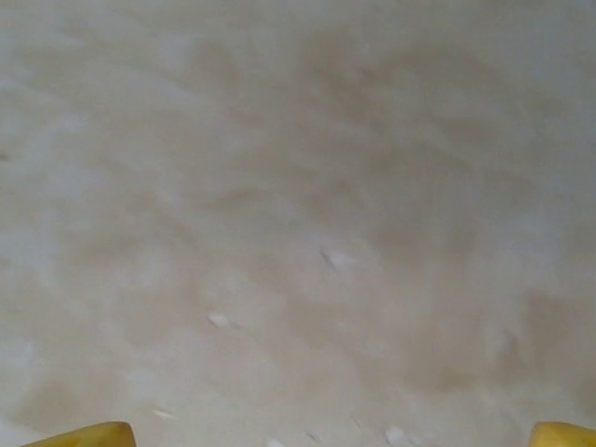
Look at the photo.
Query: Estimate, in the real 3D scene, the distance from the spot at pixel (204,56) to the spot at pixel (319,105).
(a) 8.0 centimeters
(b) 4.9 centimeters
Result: b
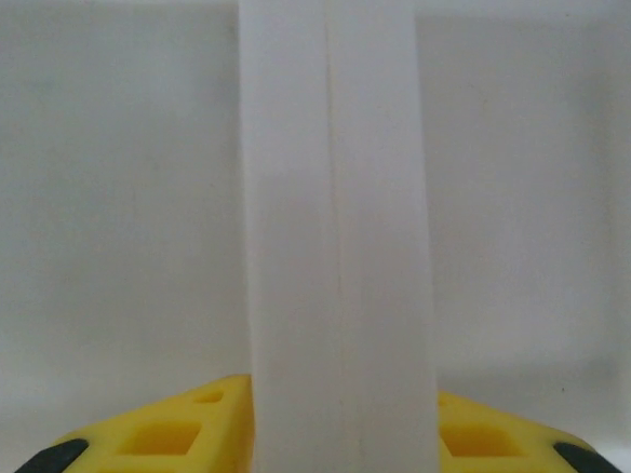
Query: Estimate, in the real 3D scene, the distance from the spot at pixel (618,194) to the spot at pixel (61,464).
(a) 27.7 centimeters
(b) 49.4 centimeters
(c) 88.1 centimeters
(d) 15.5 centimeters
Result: d
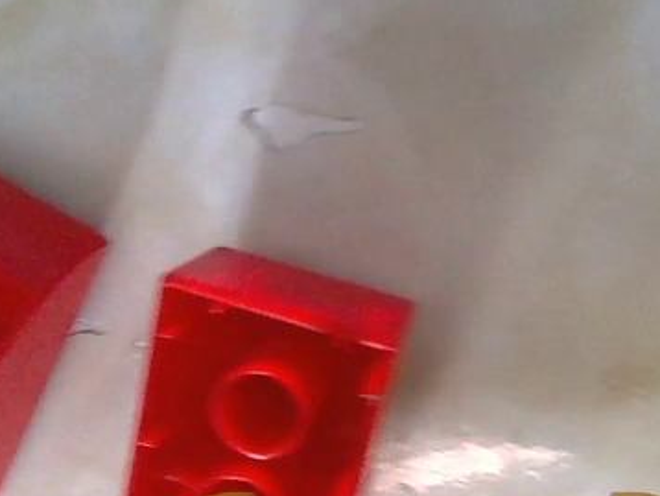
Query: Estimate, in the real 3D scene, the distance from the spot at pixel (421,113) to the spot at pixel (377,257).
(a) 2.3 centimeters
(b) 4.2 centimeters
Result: a
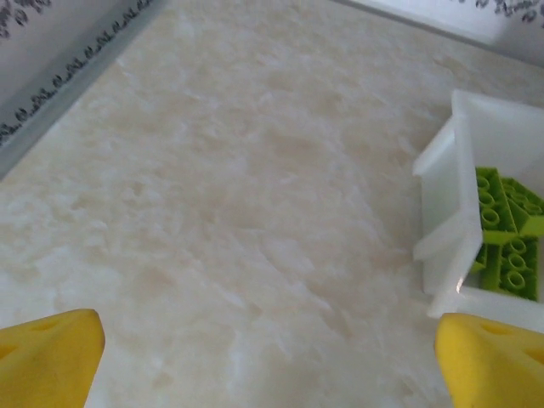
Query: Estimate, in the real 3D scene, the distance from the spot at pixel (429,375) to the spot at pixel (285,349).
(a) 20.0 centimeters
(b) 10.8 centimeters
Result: b
